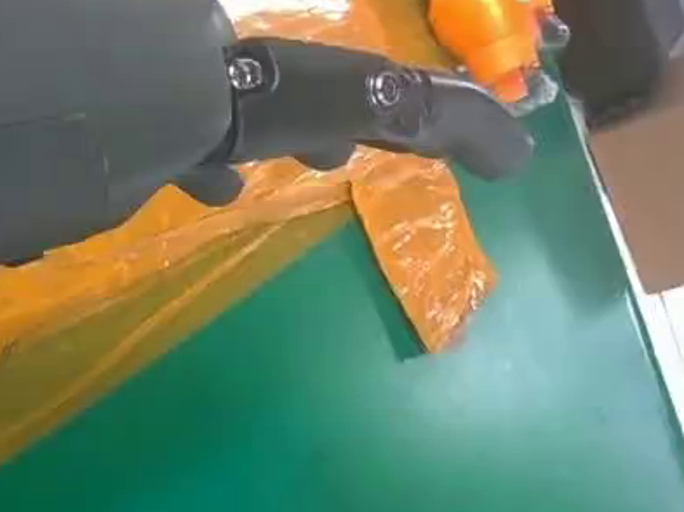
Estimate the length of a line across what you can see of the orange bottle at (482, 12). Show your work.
Actual size ~ 7.0 cm
Endpoints: (433, 26), (529, 0)
Apparent size = sqrt((529 - 433)**2 + (26 - 0)**2) = 99 px
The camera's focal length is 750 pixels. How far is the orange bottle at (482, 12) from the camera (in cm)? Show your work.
Depth = focal length * actual size / apparent size = 750 * 7.0 / 99 = 53.0 cm
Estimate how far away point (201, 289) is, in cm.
32.9
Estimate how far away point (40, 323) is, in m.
0.27
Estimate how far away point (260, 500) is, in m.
0.33
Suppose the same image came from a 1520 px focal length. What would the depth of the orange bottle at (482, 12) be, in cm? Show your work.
Depth = focal length * actual size / apparent size = 1520 * 7.0 / 99 = 107.5 cm
